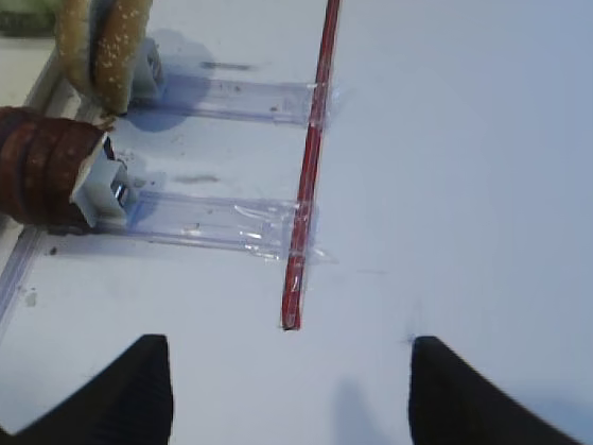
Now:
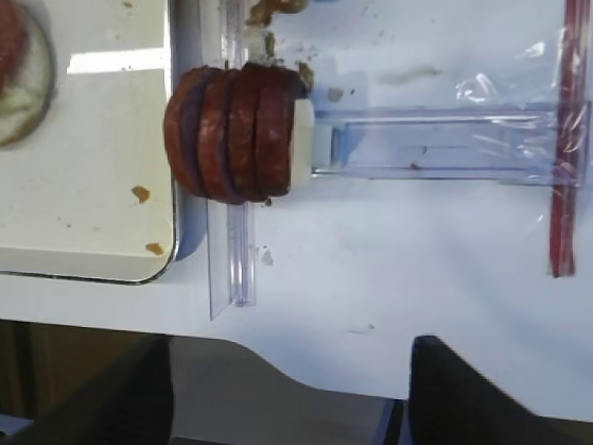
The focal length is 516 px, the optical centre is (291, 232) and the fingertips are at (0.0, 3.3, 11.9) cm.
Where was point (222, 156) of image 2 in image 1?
[21, 153]
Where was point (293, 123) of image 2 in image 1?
[92, 152]
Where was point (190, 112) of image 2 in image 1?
[9, 120]
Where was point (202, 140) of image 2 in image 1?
[10, 138]
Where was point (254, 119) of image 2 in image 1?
[59, 138]
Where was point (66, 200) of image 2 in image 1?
out of view
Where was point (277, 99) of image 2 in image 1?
[84, 131]
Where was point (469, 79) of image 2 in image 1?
[239, 186]
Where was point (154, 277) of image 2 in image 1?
out of view
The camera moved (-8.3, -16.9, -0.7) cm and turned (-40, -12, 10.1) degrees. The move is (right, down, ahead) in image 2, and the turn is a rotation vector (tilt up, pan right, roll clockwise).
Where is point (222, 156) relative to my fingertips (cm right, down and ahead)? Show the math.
Same point in image 1: (21, 153)
Lens distortion: small
Without the rotation = (21, 153) rotated by (40, 12, -10.1) degrees = (22, -243)
Parallax in y = -243 - 156 = -399 px
Pixels from centre = -243 - 232 = -475 px
Depth = (focal length * move down - pixels from centre * move ahead) / parallax = (516 * (-16.9) - (-475) * (-0.7)) / (-399) = (-8720.4 - 332.5) / (-399) = -9052.9 / (-399) = 22.7 cm
Right of the camera = (x - centre x) * depth / focal length = (222 - 291) * 22.7 / 516 = -3.0 cm
Down from the camera = (y - centre y) * depth / focal length = (156 - 232) * 22.7 / 516 = -3.3 cm
Offset = (right, down, depth) - fingertips = (-3.0, -3.3, 22.7) - (0.0, 3.3, 11.9) = (-3.0, -6.6, 10.8) cm
Is that point where the fingertips would close? no
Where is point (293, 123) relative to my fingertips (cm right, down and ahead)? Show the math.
Same point in image 1: (92, 152)
Lens distortion: small
Without the rotation = (92, 152) rotated by (40, 12, -10.1) degrees = (100, -275)
Parallax in y = -275 - 123 = -398 px
Pixels from centre = -275 - 232 = -507 px
Depth = (focal length * move down - pixels from centre * move ahead) / parallax = (516 * (-16.9) - (-507) * (-0.7)) / (-398) = (-8720.4 - 354.9) / (-398) = -9075.3 / (-398) = 22.8 cm
Right of the camera = (x - centre x) * depth / focal length = (293 - 291) * 22.8 / 516 = 0.1 cm
Down from the camera = (y - centre y) * depth / focal length = (123 - 232) * 22.8 / 516 = -4.8 cm
Offset = (right, down, depth) - fingertips = (0.1, -4.8, 22.8) - (0.0, 3.3, 11.9) = (0.1, -8.1, 10.9) cm
Is that point where the fingertips would close? no
